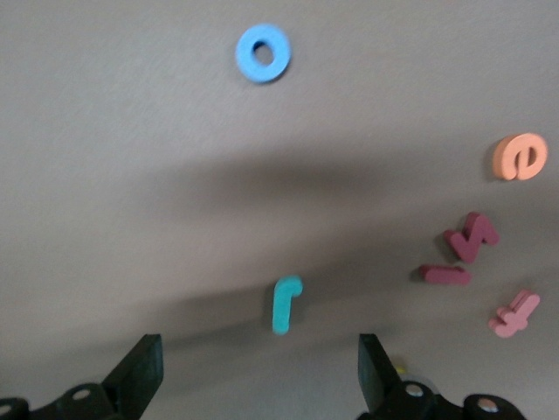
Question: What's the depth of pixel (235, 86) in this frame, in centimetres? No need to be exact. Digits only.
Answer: 17

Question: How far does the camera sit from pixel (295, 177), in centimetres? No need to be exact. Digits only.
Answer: 18

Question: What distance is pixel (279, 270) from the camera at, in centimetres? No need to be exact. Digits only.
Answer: 20

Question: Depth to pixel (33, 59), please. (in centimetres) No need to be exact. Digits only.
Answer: 16

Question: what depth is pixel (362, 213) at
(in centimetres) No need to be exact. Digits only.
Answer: 19

